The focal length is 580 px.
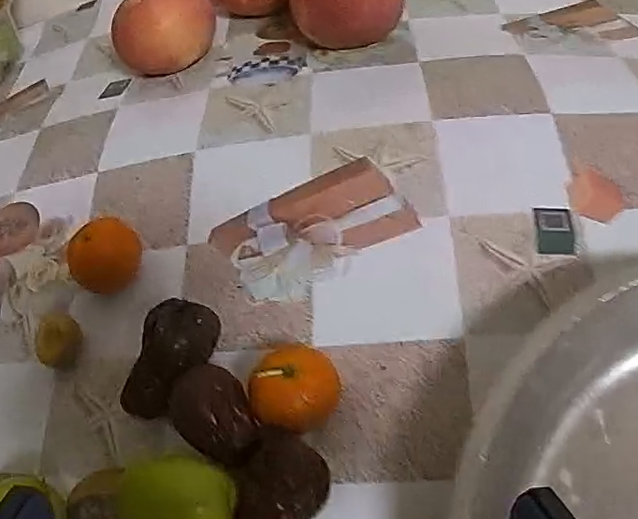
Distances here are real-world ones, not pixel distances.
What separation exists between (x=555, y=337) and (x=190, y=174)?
211mm

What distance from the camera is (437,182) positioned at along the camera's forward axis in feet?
0.926

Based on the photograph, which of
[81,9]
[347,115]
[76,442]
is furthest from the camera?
[81,9]

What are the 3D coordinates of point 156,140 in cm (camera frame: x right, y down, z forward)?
(-9.8, -7.5, 33.8)

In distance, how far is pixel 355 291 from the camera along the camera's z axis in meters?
0.263

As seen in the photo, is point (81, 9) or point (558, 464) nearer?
point (558, 464)

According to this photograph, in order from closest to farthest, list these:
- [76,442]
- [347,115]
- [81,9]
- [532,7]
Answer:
[76,442]
[347,115]
[532,7]
[81,9]

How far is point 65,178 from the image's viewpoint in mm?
340

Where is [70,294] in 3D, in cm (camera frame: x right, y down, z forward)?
(-13.6, 1.7, 29.5)

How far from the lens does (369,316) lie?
0.255m

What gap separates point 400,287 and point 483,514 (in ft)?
0.367

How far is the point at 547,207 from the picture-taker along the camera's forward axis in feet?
0.871

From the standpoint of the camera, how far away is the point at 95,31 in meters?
0.458

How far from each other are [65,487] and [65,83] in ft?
1.053

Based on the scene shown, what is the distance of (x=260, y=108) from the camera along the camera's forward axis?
1.103ft

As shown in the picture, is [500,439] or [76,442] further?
[76,442]

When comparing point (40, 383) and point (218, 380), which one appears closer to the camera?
point (218, 380)

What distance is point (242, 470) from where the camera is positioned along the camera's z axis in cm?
20.8

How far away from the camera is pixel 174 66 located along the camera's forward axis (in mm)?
373

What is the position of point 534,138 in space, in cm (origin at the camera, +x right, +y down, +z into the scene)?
(11.4, -6.6, 28.5)

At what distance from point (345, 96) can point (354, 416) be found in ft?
0.616

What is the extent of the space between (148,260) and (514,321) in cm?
18.6

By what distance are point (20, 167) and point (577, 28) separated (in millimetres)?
398
